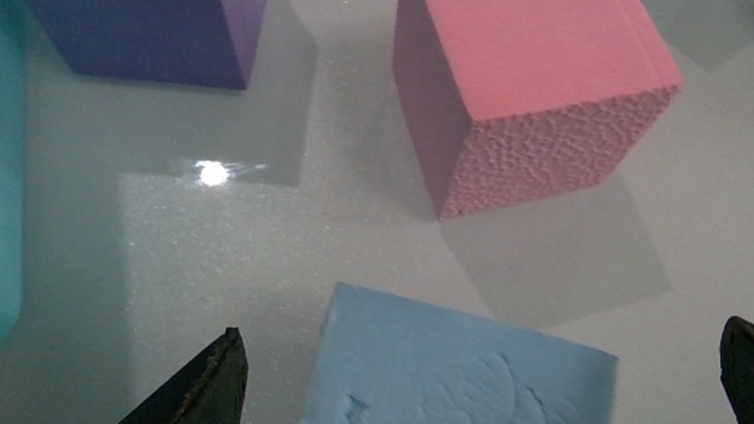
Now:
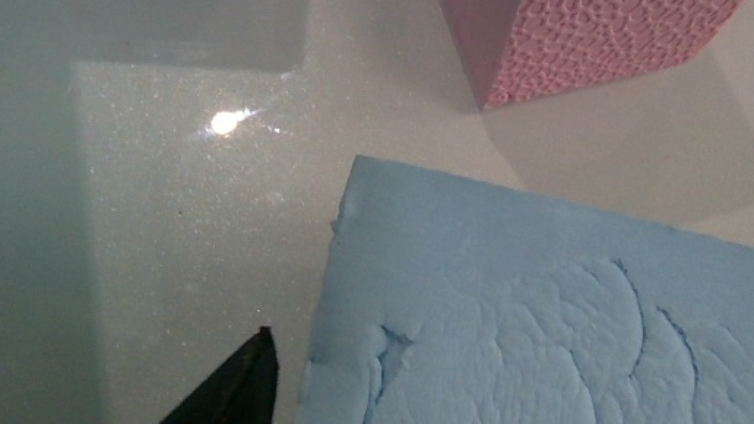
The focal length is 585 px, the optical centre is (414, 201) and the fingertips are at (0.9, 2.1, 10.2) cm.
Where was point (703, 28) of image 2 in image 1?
[604, 165]
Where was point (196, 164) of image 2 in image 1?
[214, 257]
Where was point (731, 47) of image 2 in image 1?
[636, 169]
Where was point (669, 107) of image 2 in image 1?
[585, 219]
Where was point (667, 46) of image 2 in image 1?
[578, 176]
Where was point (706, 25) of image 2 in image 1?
[606, 163]
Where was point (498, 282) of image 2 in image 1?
[425, 368]
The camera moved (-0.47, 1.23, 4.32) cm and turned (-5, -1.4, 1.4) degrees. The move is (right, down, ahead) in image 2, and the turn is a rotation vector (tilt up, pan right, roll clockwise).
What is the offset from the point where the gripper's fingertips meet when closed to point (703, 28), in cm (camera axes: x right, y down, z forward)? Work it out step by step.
Match in image 1: (604, 165)
Lens distortion: small
Without the rotation = (604, 165) rotated by (5, 1.4, -1.4) degrees = (620, 108)
Parallax in x = 620 - 703 = -83 px
Pixels from centre = 620 - 414 = 206 px
Depth = (focal length · move right - pixels from centre · move ahead) / parallax = (585 · (-0.47) - 206 · 4.32) / (-83) = (-274.95 - 889.92) / (-83) = -1164.87 / (-83) = 14.0 cm
Right of the camera = (x - centre x) · depth / focal length = (703 - 414) · 14.0 / 585 = 6.9 cm
Down from the camera = (y - centre y) · depth / focal length = (28 - 201) · 14.0 / 585 = -4.1 cm
Offset = (right, down, depth) - fingertips = (6.9, -4.1, 14.0) - (0.9, 2.1, 10.2) = (6.0, -6.2, 3.8) cm
Would closing now pinch that exact spot? no
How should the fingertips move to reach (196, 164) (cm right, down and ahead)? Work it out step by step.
Match in image 1: (214, 257)
Lens distortion: small
Without the rotation = (214, 257) rotated by (5, 1.4, -1.4) degrees = (232, 210)
Parallax in y = 210 - 164 = 46 px
Pixels from centre = 210 - 201 = 9 px
Depth = (focal length · move down - pixels from centre · move ahead) / parallax = (585 · 1.23 - 9 · 4.32) / 46 = (719.55 - 38.88) / 46 = 680.67 / 46 = 14.8 cm
Right of the camera = (x - centre x) · depth / focal length = (196 - 414) · 14.8 / 585 = -5.5 cm
Down from the camera = (y - centre y) · depth / focal length = (164 - 201) · 14.8 / 585 = -0.9 cm
Offset = (right, down, depth) - fingertips = (-5.5, -0.9, 14.8) - (0.9, 2.1, 10.2) = (-6.4, -3.0, 4.6) cm
Would closing now pinch that exact spot? no
